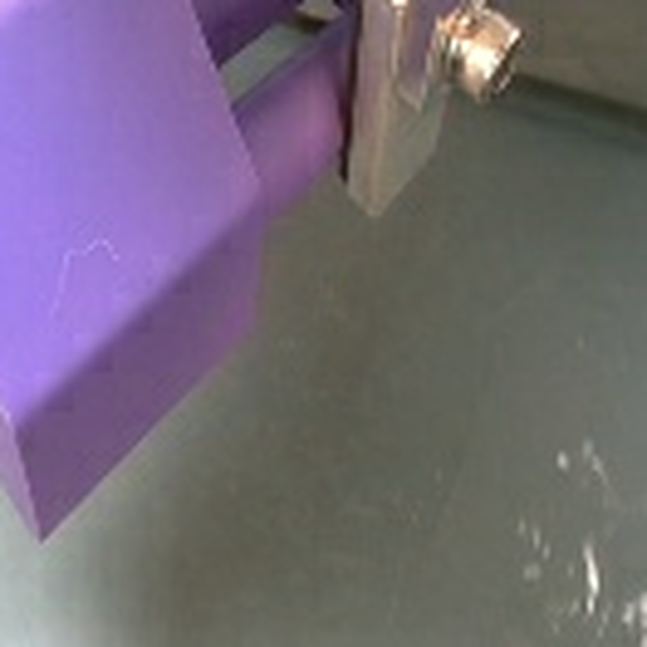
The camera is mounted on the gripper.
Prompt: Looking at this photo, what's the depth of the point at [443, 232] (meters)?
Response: The point at [443, 232] sits about 0.257 meters away.

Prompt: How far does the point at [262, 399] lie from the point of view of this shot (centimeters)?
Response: 22.6 centimeters or so.

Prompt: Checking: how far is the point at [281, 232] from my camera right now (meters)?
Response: The depth is 0.250 meters.

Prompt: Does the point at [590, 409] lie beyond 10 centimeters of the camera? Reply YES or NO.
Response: YES

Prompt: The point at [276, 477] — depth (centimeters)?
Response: It's roughly 21.7 centimeters from the lens.

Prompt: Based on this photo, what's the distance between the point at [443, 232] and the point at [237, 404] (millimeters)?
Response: My estimate is 83 millimeters.

